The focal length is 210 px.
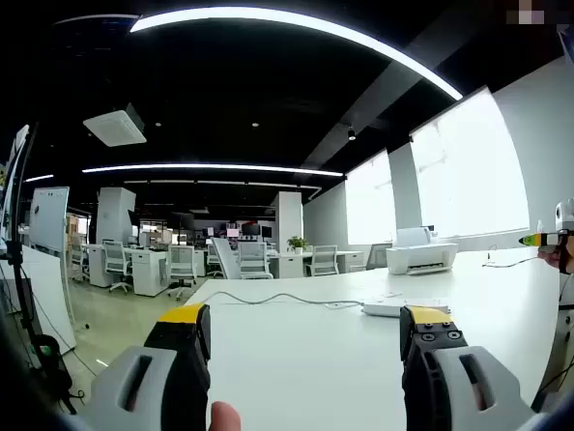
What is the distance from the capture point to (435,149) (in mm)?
2373

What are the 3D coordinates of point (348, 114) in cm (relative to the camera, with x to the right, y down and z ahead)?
(91.4, -154.2, 271.6)

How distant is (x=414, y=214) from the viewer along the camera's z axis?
2872mm

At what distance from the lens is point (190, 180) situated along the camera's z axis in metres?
5.134

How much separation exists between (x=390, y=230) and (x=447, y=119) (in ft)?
7.568

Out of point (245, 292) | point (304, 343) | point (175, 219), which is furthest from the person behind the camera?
point (175, 219)

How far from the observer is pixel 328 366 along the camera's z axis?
0.251 metres

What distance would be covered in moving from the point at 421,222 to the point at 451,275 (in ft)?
7.855

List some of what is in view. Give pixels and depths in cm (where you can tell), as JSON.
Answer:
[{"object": "strip", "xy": [383, 307], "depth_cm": 43.6}, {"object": "white cord", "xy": [263, 301]}]

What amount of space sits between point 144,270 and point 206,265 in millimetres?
2652

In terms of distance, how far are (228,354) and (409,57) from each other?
92.19 inches

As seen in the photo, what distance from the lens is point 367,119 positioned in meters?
2.787

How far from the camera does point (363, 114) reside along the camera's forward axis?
2670 mm

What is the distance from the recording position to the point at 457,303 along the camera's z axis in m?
0.373

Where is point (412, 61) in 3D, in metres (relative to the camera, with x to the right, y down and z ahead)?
(1.178, -1.506, 1.247)

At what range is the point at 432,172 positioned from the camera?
8.126ft

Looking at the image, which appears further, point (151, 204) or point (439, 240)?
point (151, 204)

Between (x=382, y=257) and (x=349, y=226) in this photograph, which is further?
(x=349, y=226)
